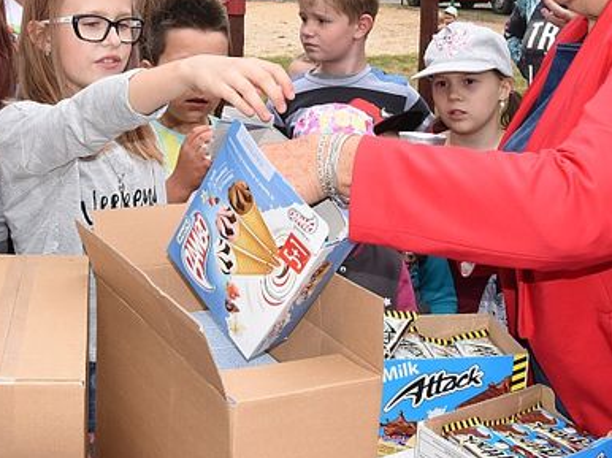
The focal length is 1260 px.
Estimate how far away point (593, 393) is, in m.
1.837
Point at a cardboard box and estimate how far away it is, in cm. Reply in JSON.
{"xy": [2, 395], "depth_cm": 156.2}
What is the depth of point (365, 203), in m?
1.670
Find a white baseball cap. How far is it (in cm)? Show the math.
Position in the image: (466, 51)
Opposite edges: (425, 53), (508, 49)
Span in the image = √((508 − 425)² + (53 − 49)²) = 83 px
Actual span ≈ 19.4 cm
Depth = focal length × actual span ÷ span in the image = 1260 × 19.4 ÷ 83 = 294.5 cm
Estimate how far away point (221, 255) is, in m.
1.632
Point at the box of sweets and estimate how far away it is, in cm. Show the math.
Position in the image: (256, 244)
Opposite edges: (230, 125), (276, 344)
Span in the image = √((276 − 230)² + (344 − 125)²) = 224 px
Actual span ≈ 28.3 cm
Depth = focal length × actual span ÷ span in the image = 1260 × 28.3 ÷ 224 = 159.2 cm
